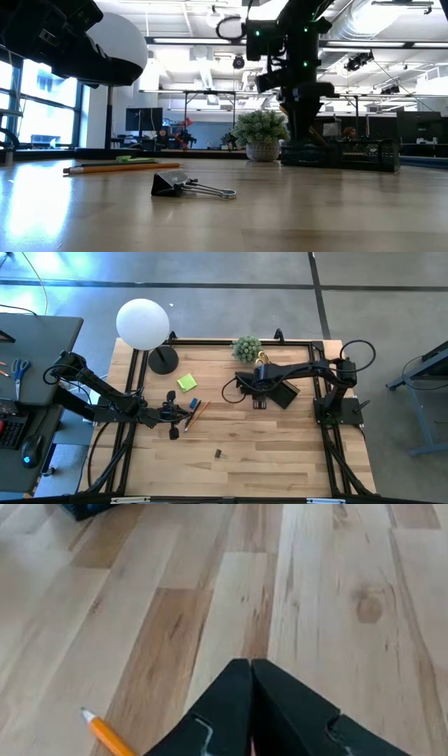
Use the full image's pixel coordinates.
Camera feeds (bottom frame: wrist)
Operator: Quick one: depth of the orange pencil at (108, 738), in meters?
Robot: Around 0.238 meters
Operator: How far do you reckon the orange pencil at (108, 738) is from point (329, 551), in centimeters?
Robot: Around 21.9 centimeters
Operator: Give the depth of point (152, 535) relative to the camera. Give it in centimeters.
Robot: Around 37.9 centimeters
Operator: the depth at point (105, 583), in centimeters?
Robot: Around 33.6 centimeters
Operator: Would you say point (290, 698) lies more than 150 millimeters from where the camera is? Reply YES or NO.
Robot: NO
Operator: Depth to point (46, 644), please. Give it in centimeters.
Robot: Around 29.4 centimeters
